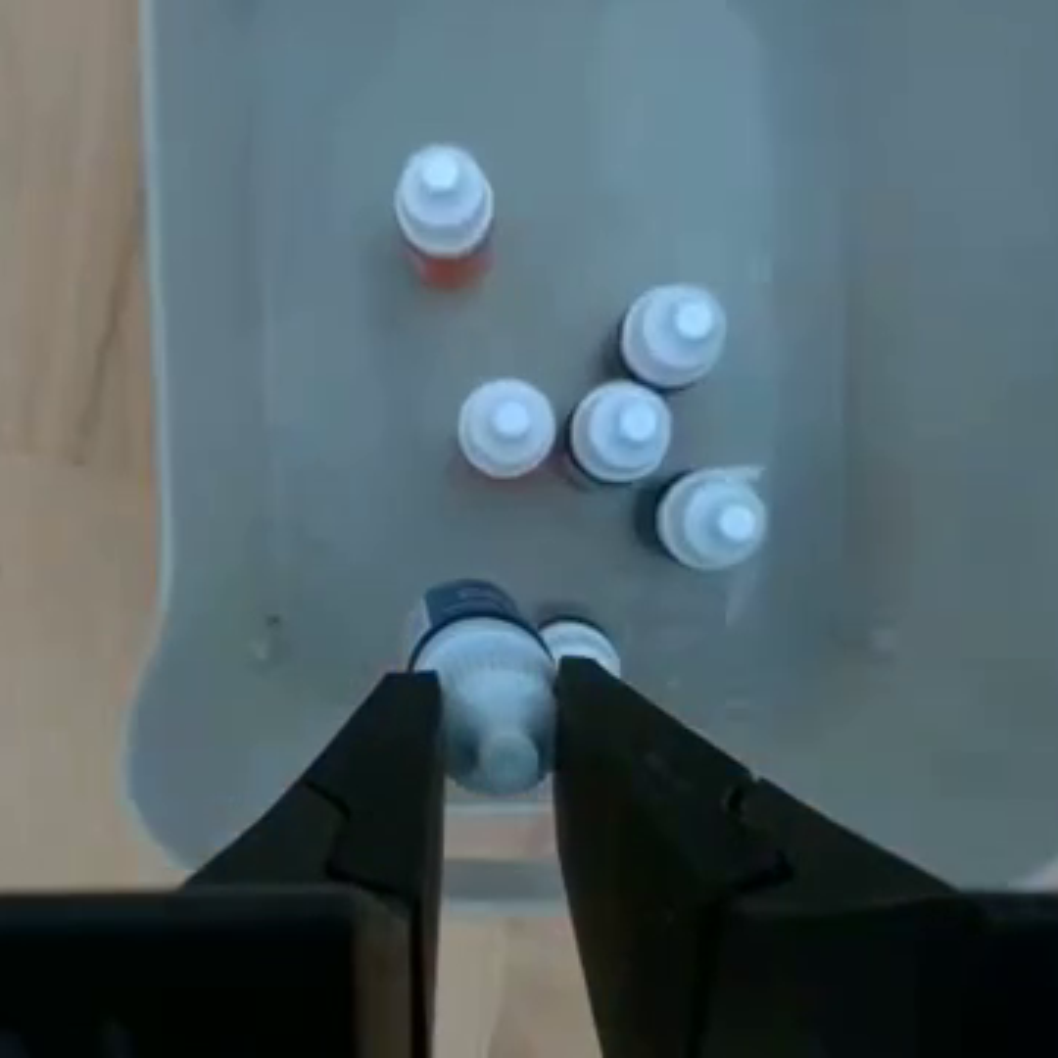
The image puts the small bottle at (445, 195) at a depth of 6.5 inches.
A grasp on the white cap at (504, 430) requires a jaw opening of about 0.7 inches.
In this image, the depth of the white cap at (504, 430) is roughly 6.6 inches.
